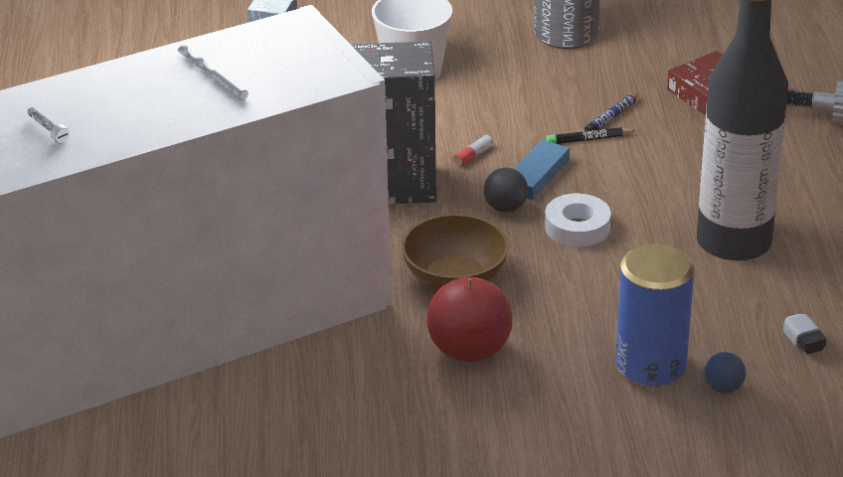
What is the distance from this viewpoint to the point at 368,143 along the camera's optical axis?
1.951 meters

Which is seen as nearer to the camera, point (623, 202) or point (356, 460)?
point (356, 460)

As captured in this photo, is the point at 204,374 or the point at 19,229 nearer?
the point at 19,229

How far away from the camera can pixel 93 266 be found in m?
1.876

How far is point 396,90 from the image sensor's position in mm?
2131

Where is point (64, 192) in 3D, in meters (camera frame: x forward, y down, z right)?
(1.819, -0.039, -0.305)

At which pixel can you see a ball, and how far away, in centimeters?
(505, 189), 216.9 centimeters

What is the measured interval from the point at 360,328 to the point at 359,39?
535mm

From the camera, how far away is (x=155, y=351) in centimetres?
196.2

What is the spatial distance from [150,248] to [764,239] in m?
0.626

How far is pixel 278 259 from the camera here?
6.478 feet

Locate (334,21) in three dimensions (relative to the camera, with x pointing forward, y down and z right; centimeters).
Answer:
(251.3, -25.6, -10.2)

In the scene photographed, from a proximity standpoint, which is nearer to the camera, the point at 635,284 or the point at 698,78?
the point at 635,284

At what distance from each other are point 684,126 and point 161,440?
72.3 centimetres

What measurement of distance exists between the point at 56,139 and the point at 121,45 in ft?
2.128

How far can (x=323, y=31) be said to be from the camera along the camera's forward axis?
1995 mm

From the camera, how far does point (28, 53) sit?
246.5cm

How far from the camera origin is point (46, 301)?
6.141 feet

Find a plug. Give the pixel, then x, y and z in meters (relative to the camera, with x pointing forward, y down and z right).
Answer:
[804, 333], at (2.007, 0.089, 0.360)
